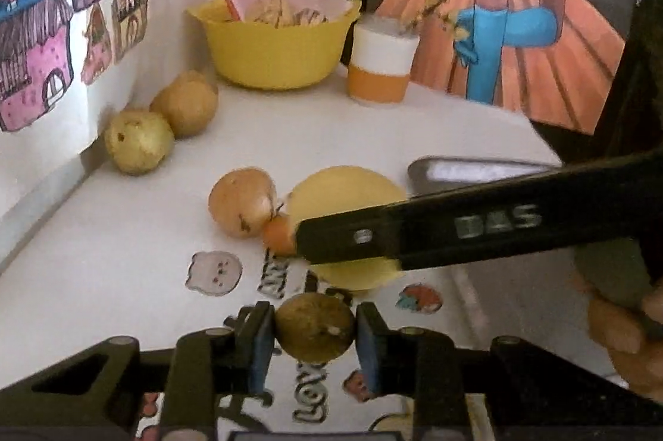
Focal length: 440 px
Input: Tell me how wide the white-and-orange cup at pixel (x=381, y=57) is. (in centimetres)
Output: 7.4cm.
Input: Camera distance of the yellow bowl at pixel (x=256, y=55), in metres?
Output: 0.475m.
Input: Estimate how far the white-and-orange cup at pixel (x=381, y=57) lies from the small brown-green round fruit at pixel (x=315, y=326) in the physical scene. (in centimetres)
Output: 43.8cm.
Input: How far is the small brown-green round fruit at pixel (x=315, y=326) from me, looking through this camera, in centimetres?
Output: 12.8cm.
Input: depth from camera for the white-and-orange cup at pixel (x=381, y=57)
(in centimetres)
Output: 50.3cm.
